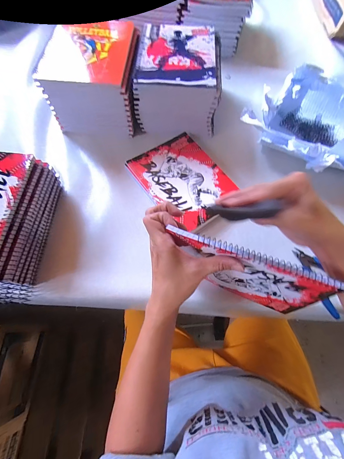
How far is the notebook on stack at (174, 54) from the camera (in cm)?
43.3
